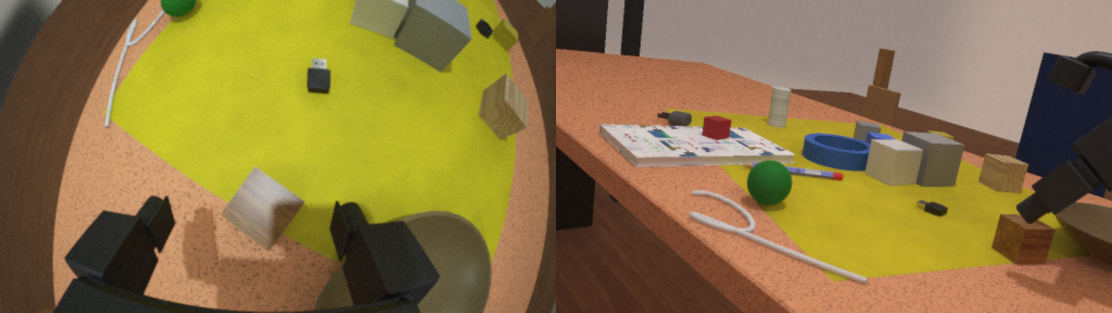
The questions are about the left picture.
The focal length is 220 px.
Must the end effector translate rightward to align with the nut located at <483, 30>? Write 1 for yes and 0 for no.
1

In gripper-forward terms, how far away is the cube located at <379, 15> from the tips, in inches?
4.4in

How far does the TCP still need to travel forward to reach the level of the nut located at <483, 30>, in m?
0.135m

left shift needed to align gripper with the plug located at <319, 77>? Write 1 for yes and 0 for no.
0

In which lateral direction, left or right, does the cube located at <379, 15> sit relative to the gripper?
right

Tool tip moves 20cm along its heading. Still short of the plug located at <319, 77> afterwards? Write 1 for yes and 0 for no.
0

